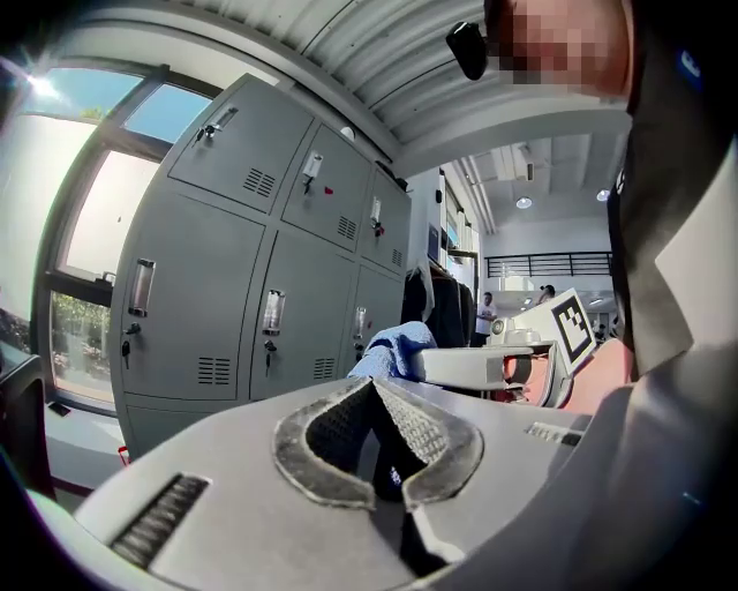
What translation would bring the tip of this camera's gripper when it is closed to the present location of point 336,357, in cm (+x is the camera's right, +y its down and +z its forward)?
(-11.0, 14.6, 41.1)

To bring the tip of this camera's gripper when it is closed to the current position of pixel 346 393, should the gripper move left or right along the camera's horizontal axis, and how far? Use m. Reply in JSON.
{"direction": "left", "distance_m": 0.020}

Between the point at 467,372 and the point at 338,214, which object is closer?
the point at 467,372

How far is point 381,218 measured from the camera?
68.8 centimetres

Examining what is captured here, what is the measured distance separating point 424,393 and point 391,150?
196.8 centimetres

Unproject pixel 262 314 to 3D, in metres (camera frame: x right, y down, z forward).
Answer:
(-0.246, 0.049, 0.366)

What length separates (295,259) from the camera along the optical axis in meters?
0.430

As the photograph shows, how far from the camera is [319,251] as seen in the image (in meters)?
0.482

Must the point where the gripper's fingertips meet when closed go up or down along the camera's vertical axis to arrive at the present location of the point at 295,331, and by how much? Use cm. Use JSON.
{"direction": "down", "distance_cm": 4.6}

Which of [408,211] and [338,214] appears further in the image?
[408,211]

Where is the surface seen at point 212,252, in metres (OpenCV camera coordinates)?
(-0.325, -0.086, 0.287)

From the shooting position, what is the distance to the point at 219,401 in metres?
0.279

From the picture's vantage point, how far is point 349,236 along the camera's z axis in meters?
0.565

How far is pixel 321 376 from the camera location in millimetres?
476

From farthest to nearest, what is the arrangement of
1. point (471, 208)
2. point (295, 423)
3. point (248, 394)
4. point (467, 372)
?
point (471, 208) > point (248, 394) > point (467, 372) > point (295, 423)

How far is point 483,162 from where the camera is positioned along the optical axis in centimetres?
387.4

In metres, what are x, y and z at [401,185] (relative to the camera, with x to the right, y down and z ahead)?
(0.171, -0.561, 0.809)

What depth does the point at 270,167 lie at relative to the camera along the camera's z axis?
0.362 metres

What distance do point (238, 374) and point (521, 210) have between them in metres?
7.813

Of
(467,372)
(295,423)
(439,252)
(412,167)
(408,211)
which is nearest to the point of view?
(295,423)

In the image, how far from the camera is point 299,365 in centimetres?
43.0

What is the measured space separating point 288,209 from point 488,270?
7.479 meters

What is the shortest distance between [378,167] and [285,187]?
0.481 metres

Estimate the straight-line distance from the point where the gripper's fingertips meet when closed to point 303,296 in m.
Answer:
0.385

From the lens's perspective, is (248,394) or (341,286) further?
(341,286)

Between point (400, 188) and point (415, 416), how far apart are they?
3.143 feet

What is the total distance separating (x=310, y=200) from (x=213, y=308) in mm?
376
